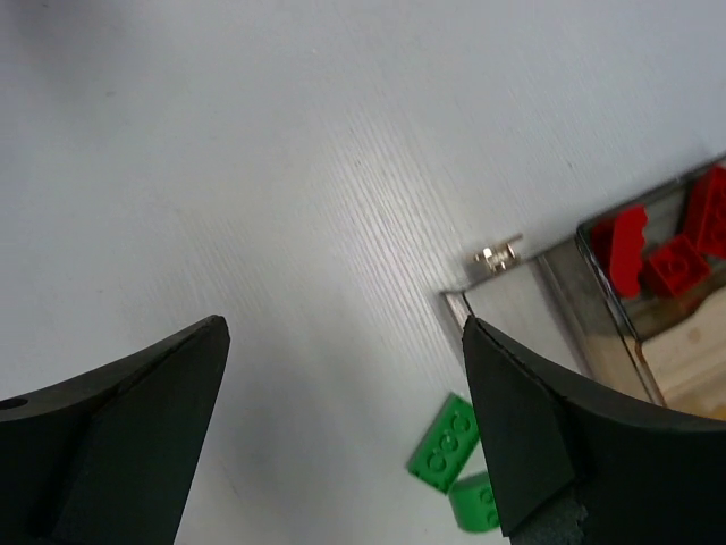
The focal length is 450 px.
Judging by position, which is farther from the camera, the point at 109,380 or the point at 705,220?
the point at 705,220

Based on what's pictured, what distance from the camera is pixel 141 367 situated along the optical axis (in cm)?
9.8

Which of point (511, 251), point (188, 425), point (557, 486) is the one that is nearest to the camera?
point (557, 486)

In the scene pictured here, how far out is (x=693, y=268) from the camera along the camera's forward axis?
0.303 meters

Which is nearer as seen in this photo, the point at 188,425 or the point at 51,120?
the point at 188,425

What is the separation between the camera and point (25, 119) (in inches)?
12.58

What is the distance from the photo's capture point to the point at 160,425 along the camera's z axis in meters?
0.102

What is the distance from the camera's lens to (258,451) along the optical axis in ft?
1.037

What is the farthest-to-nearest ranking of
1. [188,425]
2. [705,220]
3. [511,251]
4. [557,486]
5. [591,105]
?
1. [591,105]
2. [705,220]
3. [511,251]
4. [188,425]
5. [557,486]

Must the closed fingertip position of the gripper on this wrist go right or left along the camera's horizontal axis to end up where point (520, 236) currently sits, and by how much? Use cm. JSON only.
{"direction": "right", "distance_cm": 10.9}

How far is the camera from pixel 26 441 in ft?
0.201

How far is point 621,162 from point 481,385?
0.284m

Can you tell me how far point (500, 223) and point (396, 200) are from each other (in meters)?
0.079

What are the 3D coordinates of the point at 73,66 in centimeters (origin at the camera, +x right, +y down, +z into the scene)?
(-21.3, -15.6, 32.2)

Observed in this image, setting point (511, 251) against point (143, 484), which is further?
point (511, 251)

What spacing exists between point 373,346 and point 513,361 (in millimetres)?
221

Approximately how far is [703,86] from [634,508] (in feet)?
1.302

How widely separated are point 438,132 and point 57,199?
28.2 cm

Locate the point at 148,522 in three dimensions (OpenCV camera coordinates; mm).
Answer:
(-47, 53, 96)

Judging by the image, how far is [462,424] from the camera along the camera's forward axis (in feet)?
1.030

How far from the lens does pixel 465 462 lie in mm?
310

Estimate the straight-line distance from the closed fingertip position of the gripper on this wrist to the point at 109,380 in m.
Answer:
0.075

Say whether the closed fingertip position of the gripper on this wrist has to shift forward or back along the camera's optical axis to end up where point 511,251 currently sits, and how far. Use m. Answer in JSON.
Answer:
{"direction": "forward", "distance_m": 0.139}

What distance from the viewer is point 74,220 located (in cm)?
31.8

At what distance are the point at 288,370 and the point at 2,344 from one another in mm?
205

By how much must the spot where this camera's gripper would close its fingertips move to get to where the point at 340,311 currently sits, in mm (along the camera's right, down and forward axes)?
(-10, 7, 172)

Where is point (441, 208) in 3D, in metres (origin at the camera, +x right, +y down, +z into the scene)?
(0.058, -0.052, 0.327)
